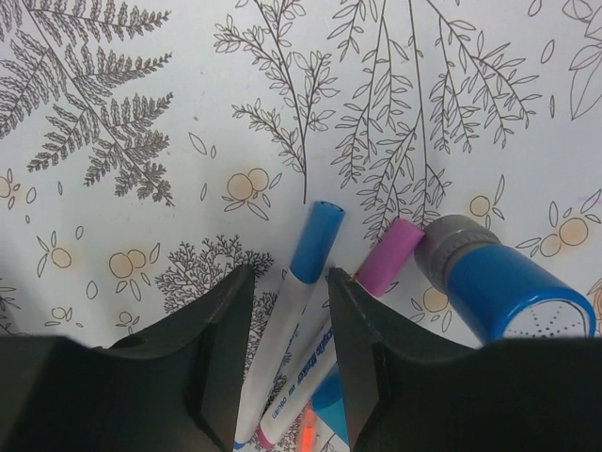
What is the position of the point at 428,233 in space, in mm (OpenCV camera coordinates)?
(52, 1, 142)

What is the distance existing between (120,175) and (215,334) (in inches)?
3.38

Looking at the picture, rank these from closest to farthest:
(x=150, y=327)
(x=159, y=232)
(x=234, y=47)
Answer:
(x=150, y=327), (x=234, y=47), (x=159, y=232)

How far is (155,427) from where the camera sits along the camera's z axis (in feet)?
0.182

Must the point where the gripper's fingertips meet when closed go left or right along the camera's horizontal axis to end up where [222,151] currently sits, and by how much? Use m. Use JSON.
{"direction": "left", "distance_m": 0.025}

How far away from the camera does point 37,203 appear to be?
141mm

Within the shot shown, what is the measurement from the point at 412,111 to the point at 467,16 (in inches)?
1.35

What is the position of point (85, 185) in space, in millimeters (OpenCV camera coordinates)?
(-79, -17, 139)

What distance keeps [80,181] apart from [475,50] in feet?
0.494

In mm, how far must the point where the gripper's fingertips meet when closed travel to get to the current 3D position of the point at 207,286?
35

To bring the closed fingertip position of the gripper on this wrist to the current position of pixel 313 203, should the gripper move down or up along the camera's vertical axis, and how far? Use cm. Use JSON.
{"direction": "up", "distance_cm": 2.8}

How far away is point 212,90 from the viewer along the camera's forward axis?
12.9 cm

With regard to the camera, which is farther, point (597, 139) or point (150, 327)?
point (597, 139)

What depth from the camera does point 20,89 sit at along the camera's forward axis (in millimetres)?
128

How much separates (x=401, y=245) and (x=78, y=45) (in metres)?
0.134

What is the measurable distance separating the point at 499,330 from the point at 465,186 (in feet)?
0.212

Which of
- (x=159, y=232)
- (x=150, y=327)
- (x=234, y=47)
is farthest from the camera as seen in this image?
(x=159, y=232)

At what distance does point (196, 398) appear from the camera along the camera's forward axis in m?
0.066

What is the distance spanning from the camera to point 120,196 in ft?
0.463

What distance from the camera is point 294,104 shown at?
0.131 meters

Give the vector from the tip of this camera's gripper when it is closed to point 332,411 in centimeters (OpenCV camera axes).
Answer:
(1.8, 6.1, 0.9)

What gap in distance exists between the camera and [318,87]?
0.424ft

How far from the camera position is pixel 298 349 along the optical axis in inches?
6.51

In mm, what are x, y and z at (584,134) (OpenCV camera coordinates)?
(108, -35, 136)

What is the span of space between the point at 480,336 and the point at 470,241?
3.5 cm

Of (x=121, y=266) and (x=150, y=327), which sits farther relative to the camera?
(x=121, y=266)
